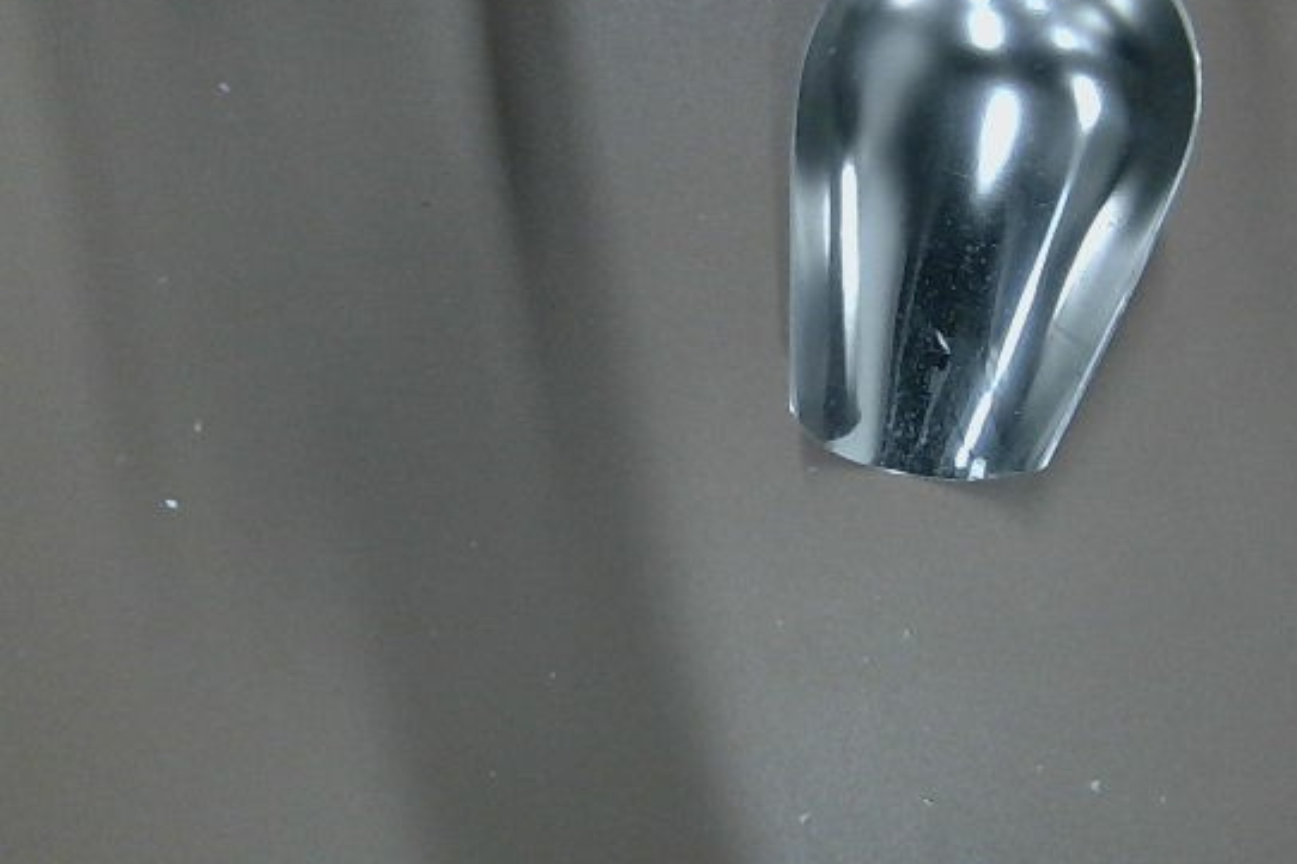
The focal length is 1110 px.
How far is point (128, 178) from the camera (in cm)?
30.9
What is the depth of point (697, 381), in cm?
30.9
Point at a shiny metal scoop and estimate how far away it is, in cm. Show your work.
Location: (1001, 92)
Edge pixels: (798, 126), (1184, 161)
Size in pixels = √((1184 − 798)² + (161 − 126)²) = 388 px
Physical size ≈ 9.6 cm
Distance = focal length × physical size / size in pixels = 1110 × 9.6 / 388 = 27.5 cm
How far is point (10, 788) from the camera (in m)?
0.319
